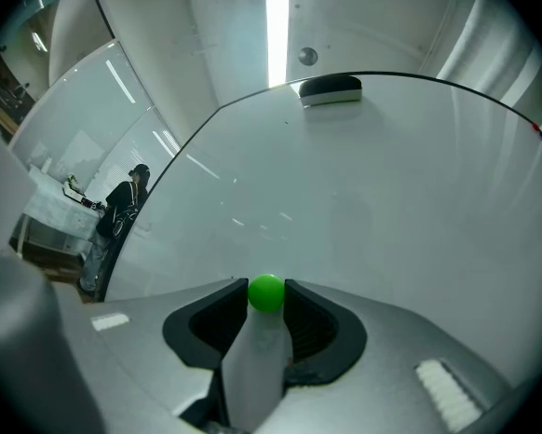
Input: Where in the image do you see a whiteboard, and how far from the camera (in cm)? (Use "null" if it's out of view.)
Output: (386, 208), 10.1 centimeters
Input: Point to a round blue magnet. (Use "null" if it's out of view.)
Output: null
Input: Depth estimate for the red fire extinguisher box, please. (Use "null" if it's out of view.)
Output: null
Input: How far away does the green magnet sit from the point where this was shot? (Use "null" if it's out of view.)
Output: That's 10.3 centimeters.
Input: distance from the spot at (330, 107) to the spot at (248, 161)?
Output: ~17.0 centimeters
Input: Can you tell how far the spot at (191, 145) is from the camera?
Output: 38.2 centimeters or so.
